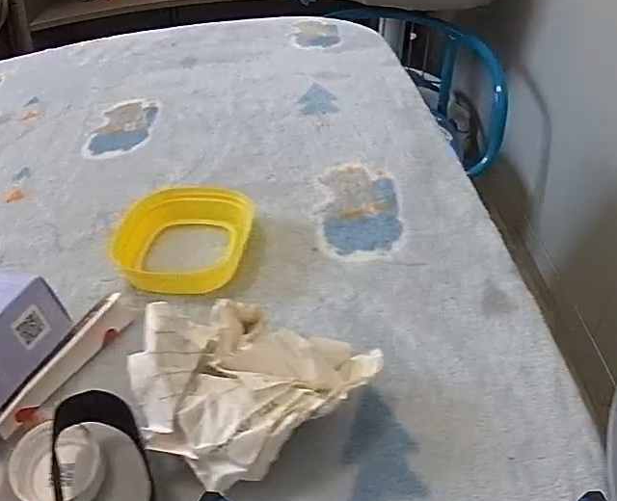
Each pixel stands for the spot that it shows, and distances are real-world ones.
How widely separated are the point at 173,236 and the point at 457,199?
0.545 ft

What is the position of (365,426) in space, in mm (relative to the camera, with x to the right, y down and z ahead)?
(22, 70, 230)

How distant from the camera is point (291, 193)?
13.99 inches

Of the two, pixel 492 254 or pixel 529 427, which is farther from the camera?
pixel 492 254

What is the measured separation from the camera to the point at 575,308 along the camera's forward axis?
81.8 cm

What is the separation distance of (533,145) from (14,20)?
1332mm

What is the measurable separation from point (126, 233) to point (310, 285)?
0.104 metres

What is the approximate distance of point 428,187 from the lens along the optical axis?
0.358 m

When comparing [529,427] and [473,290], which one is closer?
[529,427]

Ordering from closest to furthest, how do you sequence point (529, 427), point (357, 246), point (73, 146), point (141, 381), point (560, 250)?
point (141, 381)
point (529, 427)
point (357, 246)
point (73, 146)
point (560, 250)

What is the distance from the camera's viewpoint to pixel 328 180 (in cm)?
36.5

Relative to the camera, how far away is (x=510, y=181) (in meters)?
1.041

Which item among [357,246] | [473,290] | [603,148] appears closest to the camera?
[473,290]

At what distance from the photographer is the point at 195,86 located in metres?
0.481

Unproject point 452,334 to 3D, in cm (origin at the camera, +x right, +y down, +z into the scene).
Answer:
(6.7, 3.9, 26.7)

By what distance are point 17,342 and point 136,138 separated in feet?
0.719

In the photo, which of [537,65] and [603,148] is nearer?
[603,148]

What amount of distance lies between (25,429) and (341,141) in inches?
10.55

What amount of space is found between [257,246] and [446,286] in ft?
0.332

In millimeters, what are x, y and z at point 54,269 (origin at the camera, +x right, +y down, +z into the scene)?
(-142, 5, 312)

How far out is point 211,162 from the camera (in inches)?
15.12

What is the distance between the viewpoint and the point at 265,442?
0.194m

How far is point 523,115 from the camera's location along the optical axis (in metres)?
0.971
